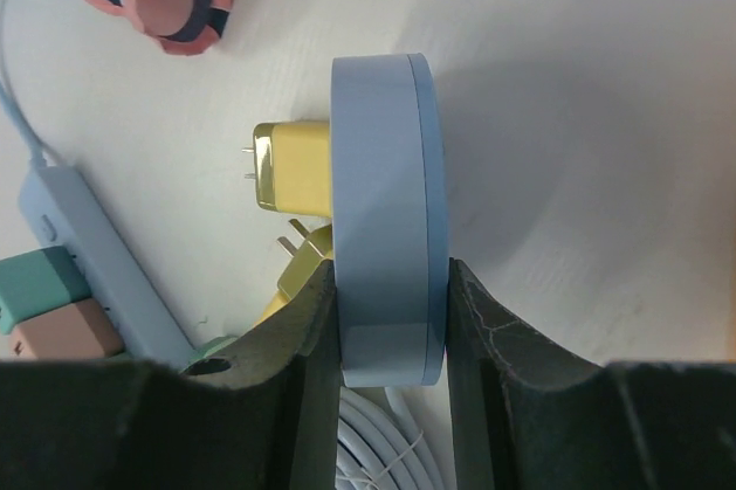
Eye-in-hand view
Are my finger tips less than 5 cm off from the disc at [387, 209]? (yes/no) Yes.
